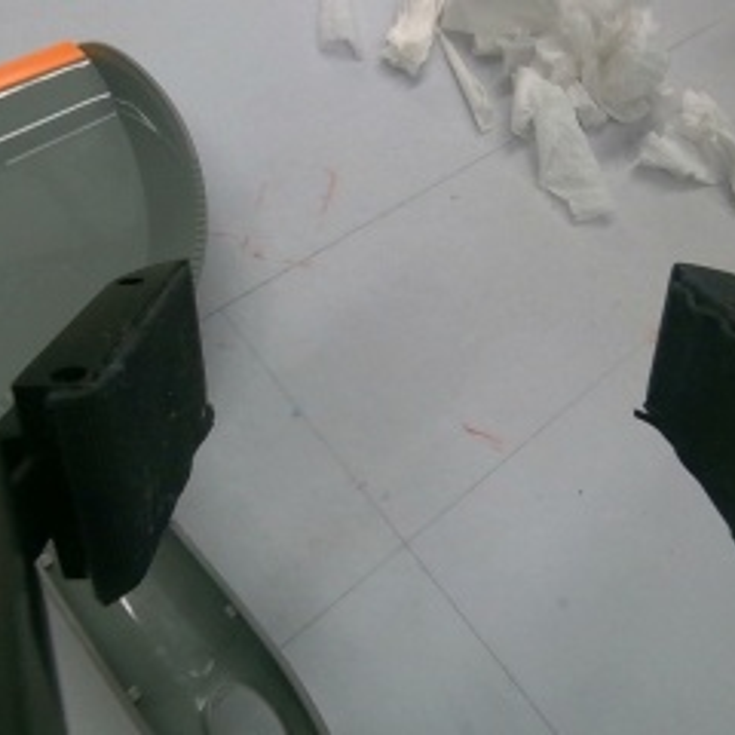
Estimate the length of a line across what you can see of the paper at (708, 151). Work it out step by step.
True span ≈ 2.9 cm
Endpoints: (696, 179), (725, 115)
Span in the image = √((725 - 696)² + (179 - 115)²) = 70 px
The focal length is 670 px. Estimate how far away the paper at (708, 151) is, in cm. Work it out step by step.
Depth = focal length × true span / span in the image = 670 × 2.9 / 70 = 27.8 cm
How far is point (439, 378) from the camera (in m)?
0.21
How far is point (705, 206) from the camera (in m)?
0.26
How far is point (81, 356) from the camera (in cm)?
7.9
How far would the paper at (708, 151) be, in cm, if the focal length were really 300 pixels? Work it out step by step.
Depth = focal length × true span / span in the image = 300 × 2.9 / 70 = 12.4 cm
